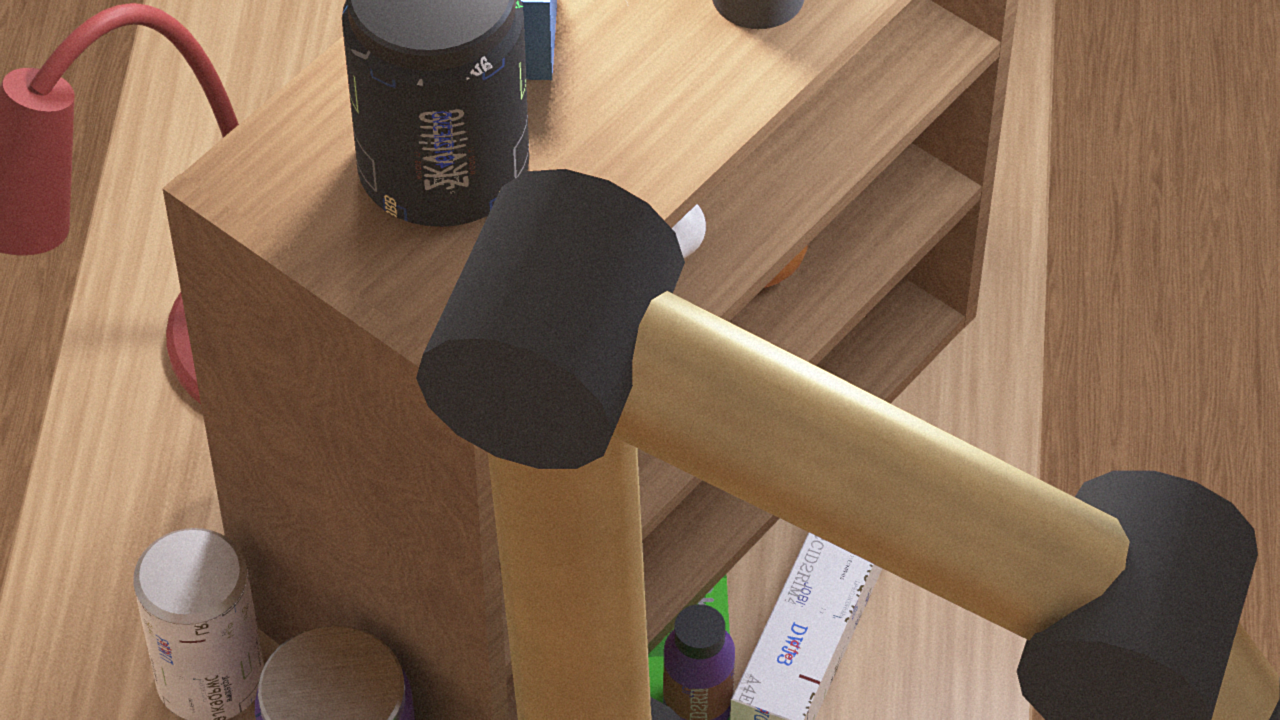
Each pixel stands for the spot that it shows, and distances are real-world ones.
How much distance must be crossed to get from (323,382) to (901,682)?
0.472 metres

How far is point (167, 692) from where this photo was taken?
204.7 centimetres

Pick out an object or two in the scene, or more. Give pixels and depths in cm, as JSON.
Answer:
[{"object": "can", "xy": [199, 624], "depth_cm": 197.1}]

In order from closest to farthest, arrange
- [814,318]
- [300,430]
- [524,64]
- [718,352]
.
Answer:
[718,352] → [524,64] → [300,430] → [814,318]

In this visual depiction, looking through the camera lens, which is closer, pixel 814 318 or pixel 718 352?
pixel 718 352

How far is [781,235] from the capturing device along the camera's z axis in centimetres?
192.6

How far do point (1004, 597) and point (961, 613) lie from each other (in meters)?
0.584

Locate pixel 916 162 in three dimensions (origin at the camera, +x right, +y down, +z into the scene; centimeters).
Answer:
(17.2, -12.3, 213.1)

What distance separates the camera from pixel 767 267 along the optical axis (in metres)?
1.913

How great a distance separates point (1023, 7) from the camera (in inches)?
94.70

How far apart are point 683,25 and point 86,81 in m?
1.808

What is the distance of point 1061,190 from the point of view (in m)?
3.457

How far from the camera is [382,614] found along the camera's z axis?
195.2cm

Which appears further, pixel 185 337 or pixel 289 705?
pixel 185 337

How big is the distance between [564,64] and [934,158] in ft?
1.260

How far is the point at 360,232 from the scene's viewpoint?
5.760ft

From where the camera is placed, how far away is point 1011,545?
1520 mm

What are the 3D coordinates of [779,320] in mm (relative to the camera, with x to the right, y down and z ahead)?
(84, -24, 2059)
